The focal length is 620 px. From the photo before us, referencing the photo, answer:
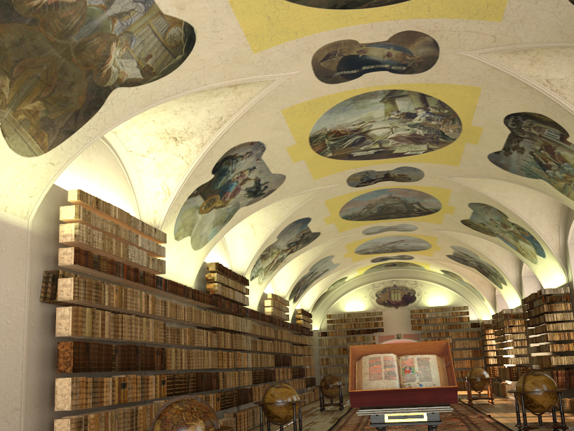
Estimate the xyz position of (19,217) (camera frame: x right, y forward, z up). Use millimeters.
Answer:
(-4055, 9541, -41)

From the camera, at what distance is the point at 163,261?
538 inches

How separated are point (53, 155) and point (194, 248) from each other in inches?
279

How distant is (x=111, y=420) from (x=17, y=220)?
12.4 ft

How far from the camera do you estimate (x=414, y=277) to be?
125ft

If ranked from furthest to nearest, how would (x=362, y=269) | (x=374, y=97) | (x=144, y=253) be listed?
1. (x=362, y=269)
2. (x=374, y=97)
3. (x=144, y=253)

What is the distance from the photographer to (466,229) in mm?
24824

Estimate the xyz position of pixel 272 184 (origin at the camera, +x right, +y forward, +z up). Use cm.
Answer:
(-40, 1746, 87)

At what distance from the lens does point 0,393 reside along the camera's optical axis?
28.4ft

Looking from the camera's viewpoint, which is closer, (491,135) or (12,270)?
(12,270)

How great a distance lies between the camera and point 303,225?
22723mm

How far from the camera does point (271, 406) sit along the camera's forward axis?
1422cm

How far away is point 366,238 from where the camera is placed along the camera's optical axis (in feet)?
93.7

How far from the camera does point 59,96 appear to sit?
30.2 feet

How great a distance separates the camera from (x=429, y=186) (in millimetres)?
20460

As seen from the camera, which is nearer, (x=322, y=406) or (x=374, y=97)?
(x=374, y=97)

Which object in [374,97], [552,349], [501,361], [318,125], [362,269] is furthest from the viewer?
[362,269]

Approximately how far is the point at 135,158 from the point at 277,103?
3321 mm

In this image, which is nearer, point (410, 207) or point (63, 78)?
point (63, 78)

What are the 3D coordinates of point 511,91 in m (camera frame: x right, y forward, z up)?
(4.56, 12.67, 2.51)

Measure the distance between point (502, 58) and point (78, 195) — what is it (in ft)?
26.2

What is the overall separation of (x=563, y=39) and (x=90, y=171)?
8811 millimetres

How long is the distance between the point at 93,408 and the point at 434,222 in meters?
17.3
